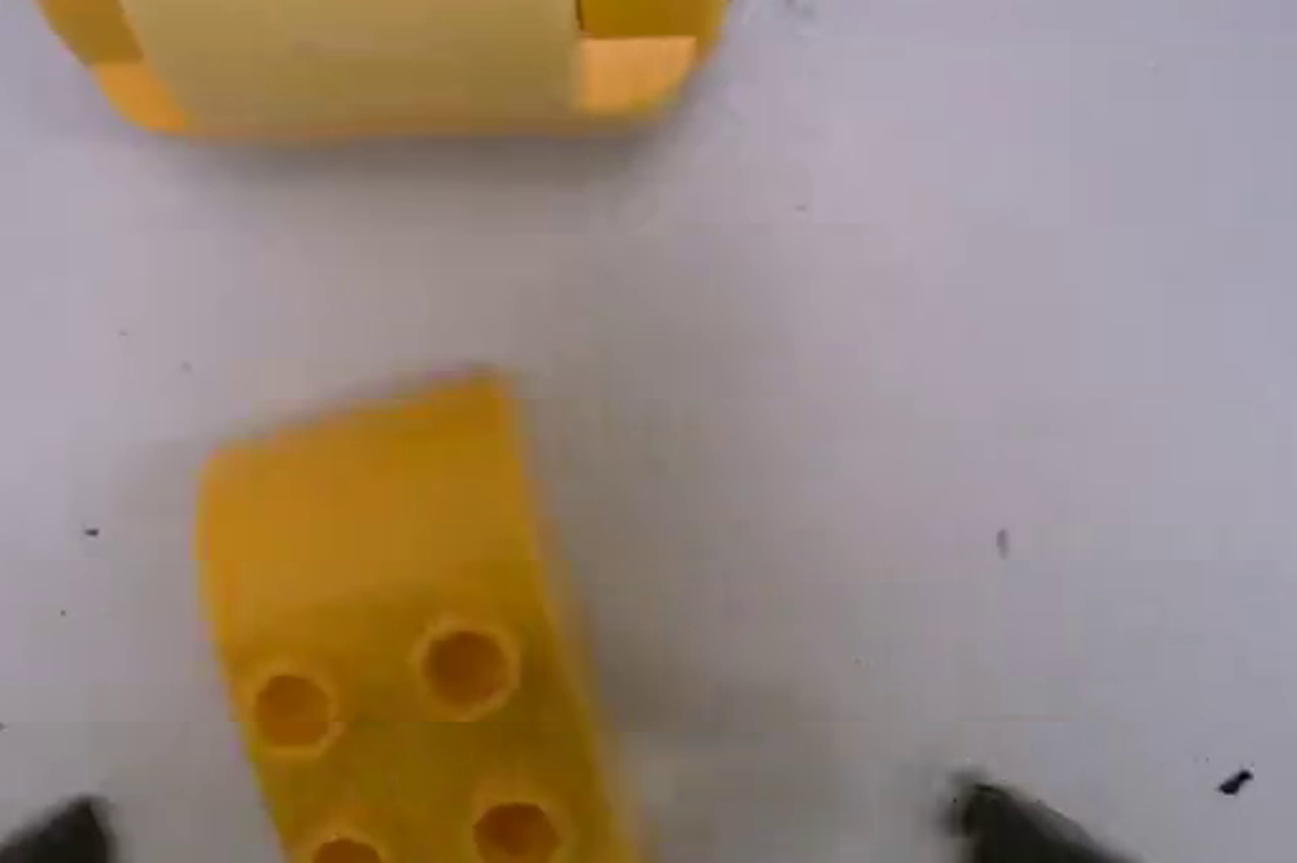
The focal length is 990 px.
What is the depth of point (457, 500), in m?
0.088
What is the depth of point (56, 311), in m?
0.109
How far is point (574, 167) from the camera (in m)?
0.101
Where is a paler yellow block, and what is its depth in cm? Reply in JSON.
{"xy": [402, 662], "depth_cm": 8.9}
